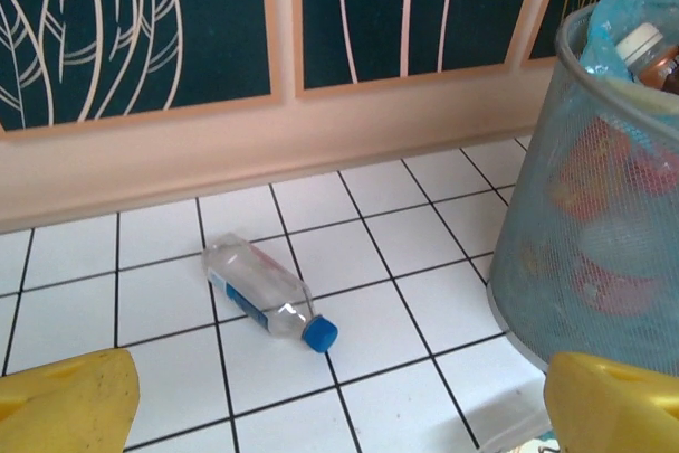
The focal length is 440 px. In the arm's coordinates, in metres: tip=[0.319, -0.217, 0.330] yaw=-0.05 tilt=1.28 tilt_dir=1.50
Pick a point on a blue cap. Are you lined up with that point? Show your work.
Blue cap: pixel (319, 333)
Where the gripper would land if lowered straight down: below the picture
Gap right in the picture ~ -0.002 m
Gap up in the picture ~ 0.178 m
Picture right, in the arm's axes = (cos(yaw), sin(yaw)) = (cos(-0.05), sin(-0.05)) = (0.999, -0.050)
Picture up, in the arm's axes = (-sin(yaw), cos(yaw)) = (0.050, 0.999)
Move = gap right * picture right + gap up * picture up = -0.002 * (0.999, -0.050) + 0.178 * (0.050, 0.999) = (0.007, 0.178) m
New position = tip + move = (0.319, -0.217) + (0.007, 0.178) = (0.326, -0.039) m
Distance to move = sqrt(0.007**2 + 0.178**2) = 0.178 m
Lined up (within 0.02 m)? 0.178 >= 0.02, so no
